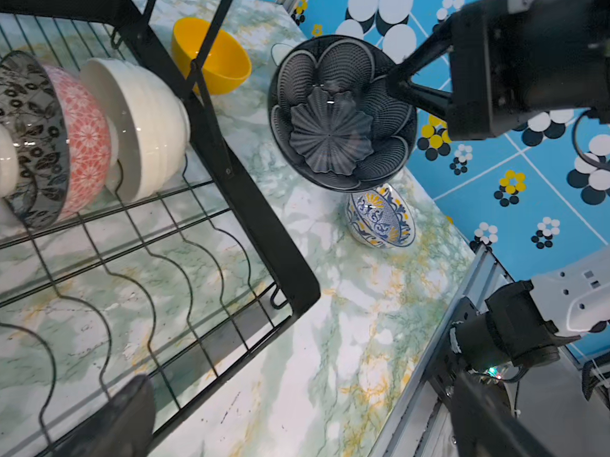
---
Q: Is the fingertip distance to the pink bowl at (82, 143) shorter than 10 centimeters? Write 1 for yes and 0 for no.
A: 0
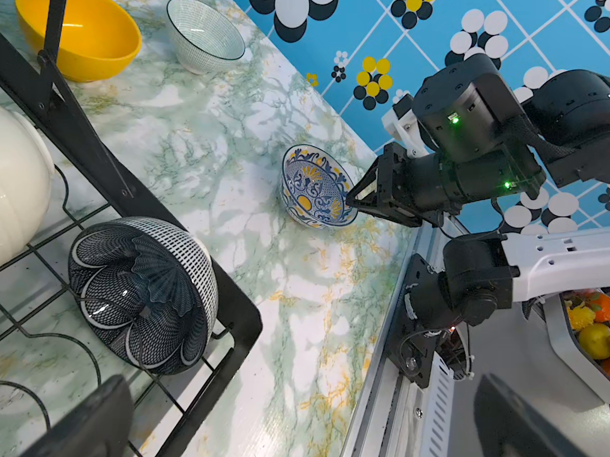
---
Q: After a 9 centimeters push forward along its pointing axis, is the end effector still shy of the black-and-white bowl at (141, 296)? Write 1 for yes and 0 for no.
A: 1
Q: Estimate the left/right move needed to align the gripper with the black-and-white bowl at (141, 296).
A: Left by 13 centimeters
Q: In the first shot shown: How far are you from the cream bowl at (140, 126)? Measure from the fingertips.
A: 23 centimeters
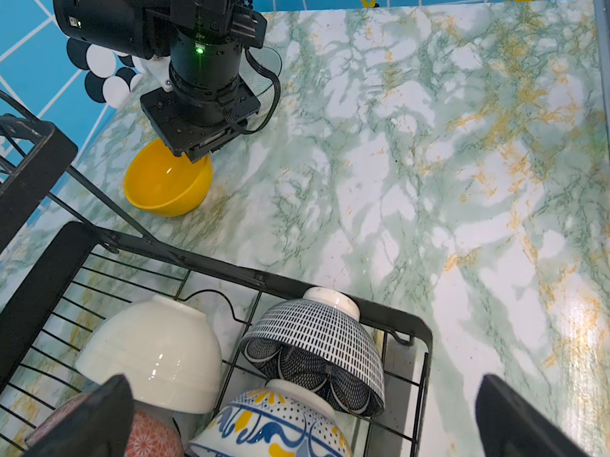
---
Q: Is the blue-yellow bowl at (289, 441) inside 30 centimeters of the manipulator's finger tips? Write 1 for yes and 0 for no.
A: 1
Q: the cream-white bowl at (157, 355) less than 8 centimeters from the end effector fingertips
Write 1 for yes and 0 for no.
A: 0
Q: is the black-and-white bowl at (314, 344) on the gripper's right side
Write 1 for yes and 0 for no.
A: 1
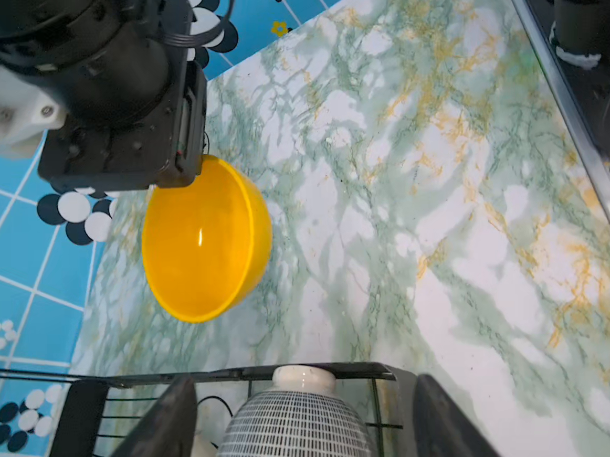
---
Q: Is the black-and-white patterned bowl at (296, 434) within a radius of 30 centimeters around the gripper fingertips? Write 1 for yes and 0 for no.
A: 1
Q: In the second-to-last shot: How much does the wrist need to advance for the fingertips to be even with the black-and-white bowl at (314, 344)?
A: 10 centimeters
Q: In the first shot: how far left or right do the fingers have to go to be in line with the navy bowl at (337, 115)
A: Right by 4 centimeters
